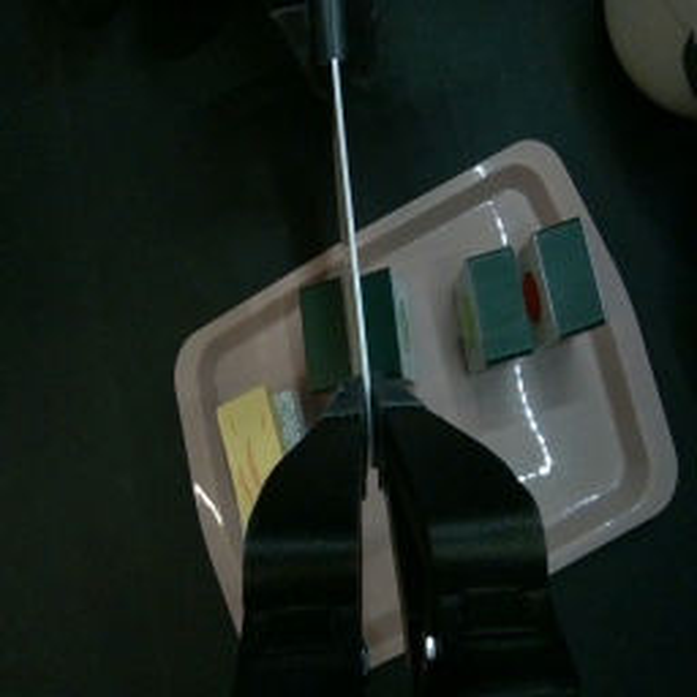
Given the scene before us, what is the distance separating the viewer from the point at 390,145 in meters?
0.23

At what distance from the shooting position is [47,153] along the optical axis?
252 mm

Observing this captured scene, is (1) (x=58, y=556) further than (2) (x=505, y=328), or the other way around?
(1) (x=58, y=556)

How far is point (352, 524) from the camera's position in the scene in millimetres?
74

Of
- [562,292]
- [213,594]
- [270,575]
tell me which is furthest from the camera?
[213,594]

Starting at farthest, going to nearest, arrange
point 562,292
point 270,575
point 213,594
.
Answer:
point 213,594 > point 562,292 > point 270,575

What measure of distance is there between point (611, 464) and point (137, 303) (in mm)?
256

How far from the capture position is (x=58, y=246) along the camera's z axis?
0.805ft

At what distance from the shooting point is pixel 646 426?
0.20 meters

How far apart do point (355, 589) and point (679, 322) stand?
0.728ft

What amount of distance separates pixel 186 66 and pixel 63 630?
244 mm

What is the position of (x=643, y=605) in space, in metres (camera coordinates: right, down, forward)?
(0.141, 0.092, 0.202)

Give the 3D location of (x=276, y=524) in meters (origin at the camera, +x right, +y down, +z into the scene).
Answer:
(-0.012, 0.023, 0.074)

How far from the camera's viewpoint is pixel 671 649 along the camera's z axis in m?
0.20

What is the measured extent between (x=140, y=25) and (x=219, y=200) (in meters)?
0.10

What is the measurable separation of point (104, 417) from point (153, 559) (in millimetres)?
64

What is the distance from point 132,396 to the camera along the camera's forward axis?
0.764 ft

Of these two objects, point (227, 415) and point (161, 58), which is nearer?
point (227, 415)

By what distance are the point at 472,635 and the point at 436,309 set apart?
16.5cm

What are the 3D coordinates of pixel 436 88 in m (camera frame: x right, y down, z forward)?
(0.049, -0.109, 0.236)

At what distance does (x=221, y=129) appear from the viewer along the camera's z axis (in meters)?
0.24

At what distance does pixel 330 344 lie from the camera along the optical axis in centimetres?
19.4

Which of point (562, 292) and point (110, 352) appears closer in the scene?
point (562, 292)
